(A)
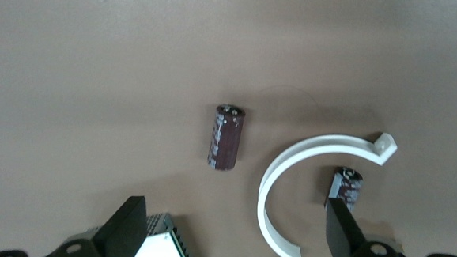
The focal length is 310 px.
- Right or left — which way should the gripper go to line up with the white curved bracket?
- Right.
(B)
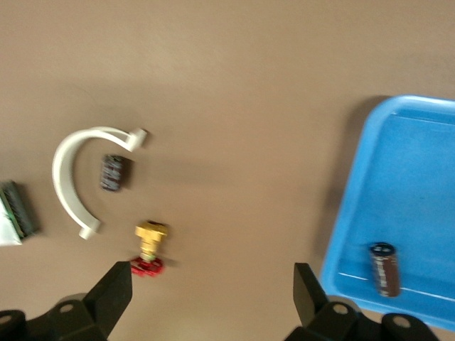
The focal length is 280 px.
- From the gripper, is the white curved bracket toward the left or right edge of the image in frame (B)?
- Left.
